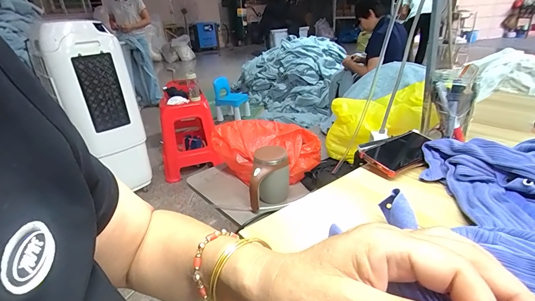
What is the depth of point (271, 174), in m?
0.692
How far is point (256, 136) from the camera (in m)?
0.839
